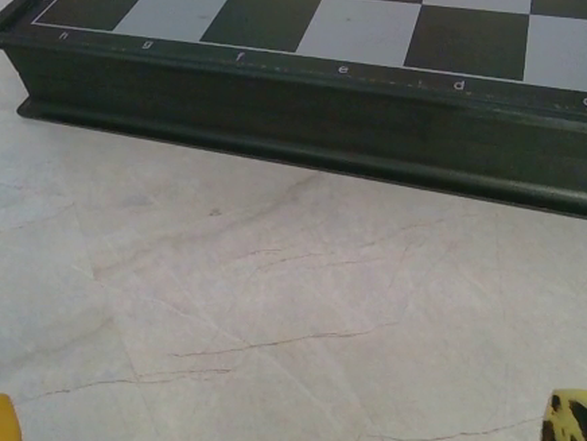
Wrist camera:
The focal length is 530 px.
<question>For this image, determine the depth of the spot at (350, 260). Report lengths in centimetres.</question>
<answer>Its depth is about 18.8 cm.</answer>
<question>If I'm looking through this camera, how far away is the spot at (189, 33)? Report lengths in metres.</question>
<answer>Looks like 0.211 m.</answer>
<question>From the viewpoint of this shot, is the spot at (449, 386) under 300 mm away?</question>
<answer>yep</answer>
